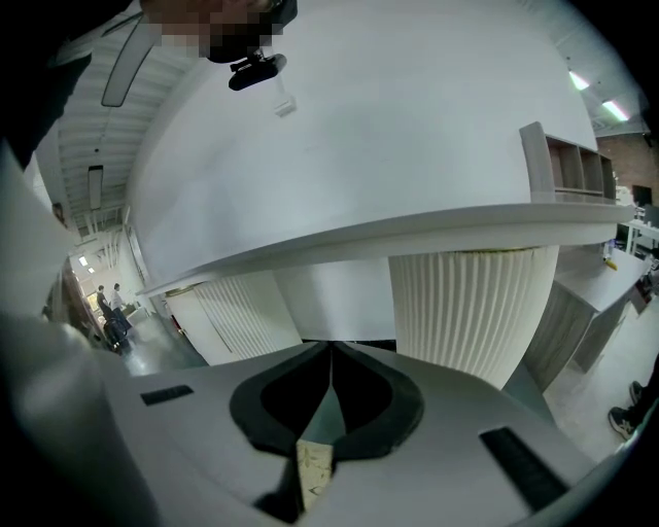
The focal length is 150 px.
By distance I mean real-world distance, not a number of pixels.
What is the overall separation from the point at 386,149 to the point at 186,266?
167.9 centimetres

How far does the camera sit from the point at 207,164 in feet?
2.316

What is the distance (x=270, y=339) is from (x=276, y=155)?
0.752m

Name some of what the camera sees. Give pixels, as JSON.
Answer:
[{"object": "white table", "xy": [432, 234]}]

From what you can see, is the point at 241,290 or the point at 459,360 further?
the point at 241,290

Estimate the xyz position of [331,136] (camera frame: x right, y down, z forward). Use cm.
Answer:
(0.7, -50.2, 51.0)

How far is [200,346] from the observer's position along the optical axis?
1.235 feet

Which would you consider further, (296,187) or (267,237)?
(267,237)

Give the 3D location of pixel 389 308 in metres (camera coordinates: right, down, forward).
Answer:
(0.284, 0.210, 0.688)

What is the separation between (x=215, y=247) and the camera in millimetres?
898

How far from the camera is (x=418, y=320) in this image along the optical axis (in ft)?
0.683

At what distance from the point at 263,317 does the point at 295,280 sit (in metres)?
0.327

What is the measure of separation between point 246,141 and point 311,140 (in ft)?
1.191

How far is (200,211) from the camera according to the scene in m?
0.842

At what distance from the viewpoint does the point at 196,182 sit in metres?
0.775

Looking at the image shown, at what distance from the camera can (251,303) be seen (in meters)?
0.437

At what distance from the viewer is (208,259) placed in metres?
0.967

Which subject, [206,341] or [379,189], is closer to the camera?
[206,341]
